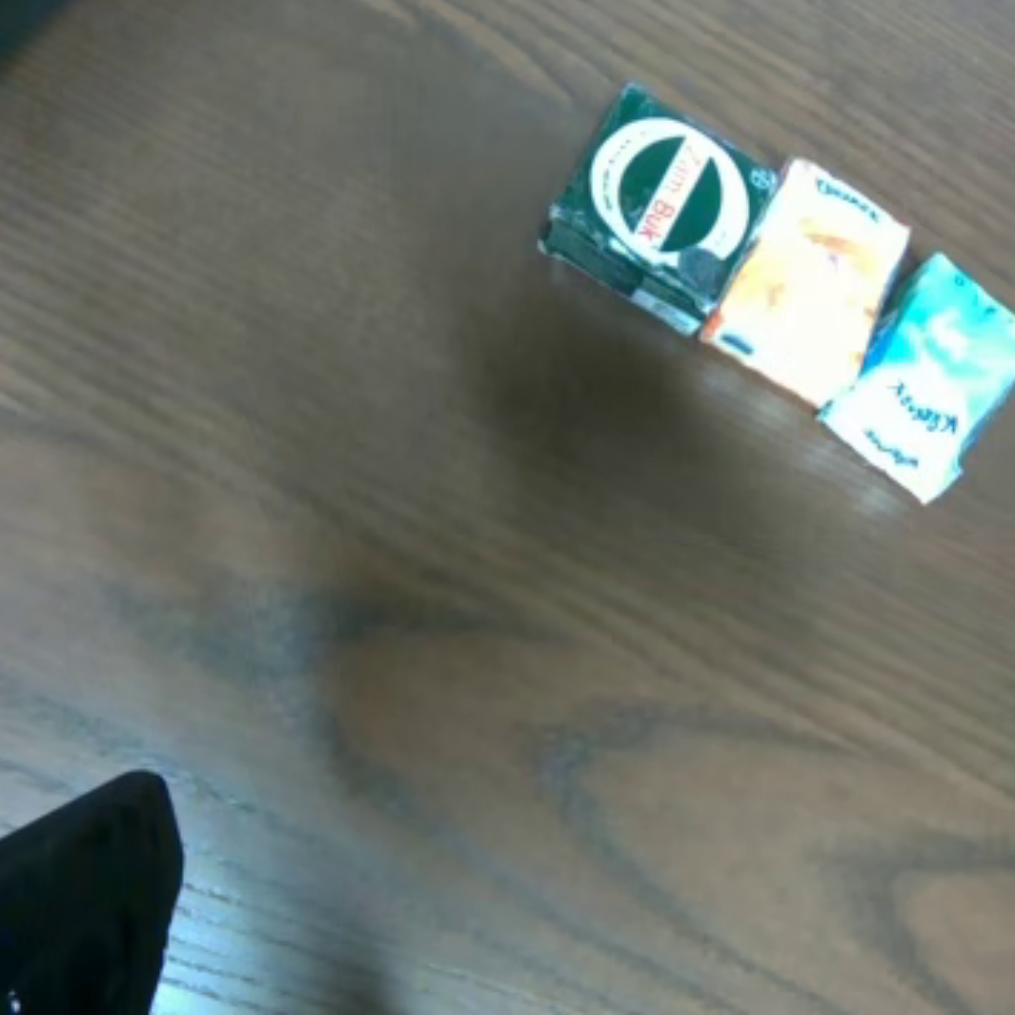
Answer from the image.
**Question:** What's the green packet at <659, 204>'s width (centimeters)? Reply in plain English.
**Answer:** The green packet at <659, 204> is approximately 6.0 centimeters in width.

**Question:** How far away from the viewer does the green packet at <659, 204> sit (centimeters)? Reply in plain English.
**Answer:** The green packet at <659, 204> sits 30.6 centimeters from the camera.

